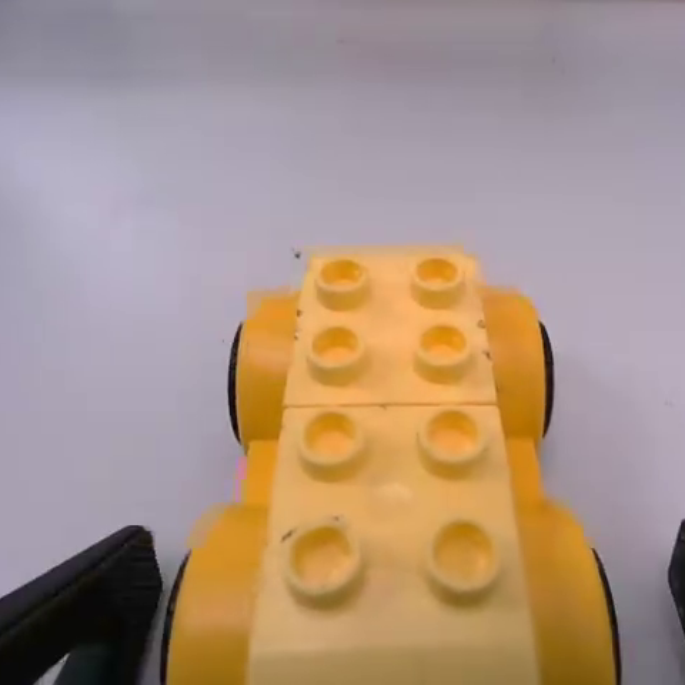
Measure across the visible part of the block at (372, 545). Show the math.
True size ≈ 3.2 cm
Endpoints: (266, 545), (518, 545)
Size in pixels = 518 − 266 = 252 px
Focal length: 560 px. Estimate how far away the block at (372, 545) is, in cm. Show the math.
Depth = focal length × true size / size in pixels = 560 × 3.2 / 252 = 7.1 cm
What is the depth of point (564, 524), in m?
0.079
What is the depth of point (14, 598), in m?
0.068
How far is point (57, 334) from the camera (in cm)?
14.5
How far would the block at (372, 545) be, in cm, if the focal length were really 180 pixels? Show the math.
Depth = focal length × true size / size in pixels = 180 × 3.2 / 252 = 2.3 cm
